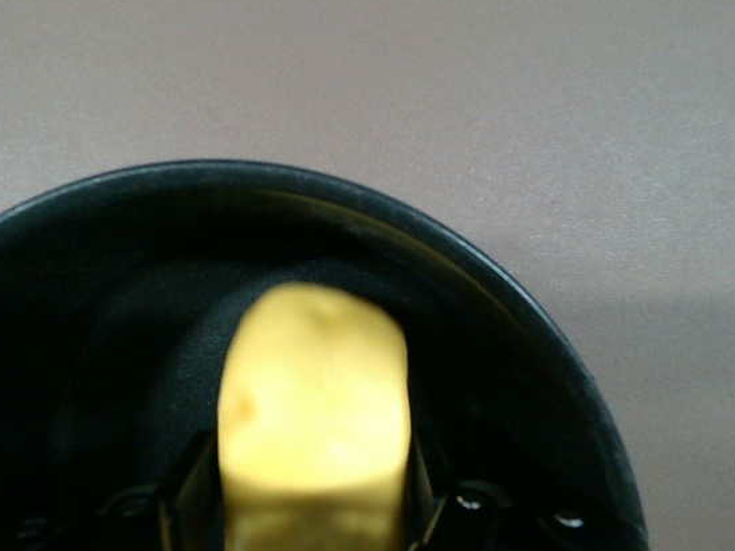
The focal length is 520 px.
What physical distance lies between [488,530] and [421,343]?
7.5cm

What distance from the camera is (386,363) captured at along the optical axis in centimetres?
13.7

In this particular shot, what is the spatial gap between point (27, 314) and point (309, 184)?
0.290ft

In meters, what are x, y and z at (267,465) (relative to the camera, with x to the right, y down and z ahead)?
(-0.025, 0.047, 0.127)

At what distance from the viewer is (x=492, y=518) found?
110 millimetres

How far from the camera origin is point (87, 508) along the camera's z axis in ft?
0.543

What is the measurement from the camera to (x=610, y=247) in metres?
0.182

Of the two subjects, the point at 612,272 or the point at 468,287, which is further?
the point at 612,272

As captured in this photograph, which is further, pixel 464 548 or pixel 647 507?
pixel 647 507

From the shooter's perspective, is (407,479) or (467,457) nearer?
(407,479)

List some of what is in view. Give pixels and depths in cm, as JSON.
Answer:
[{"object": "yellow-orange potato", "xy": [310, 436], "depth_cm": 12.9}]

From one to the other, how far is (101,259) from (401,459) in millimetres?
96

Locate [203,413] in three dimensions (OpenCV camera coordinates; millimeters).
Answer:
(-56, 47, 175)

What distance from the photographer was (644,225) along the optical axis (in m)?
0.183

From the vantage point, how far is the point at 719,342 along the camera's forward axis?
0.602 feet

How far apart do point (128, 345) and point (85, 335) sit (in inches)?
0.55

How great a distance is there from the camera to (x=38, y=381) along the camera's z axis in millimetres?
148

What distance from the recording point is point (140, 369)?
172 millimetres
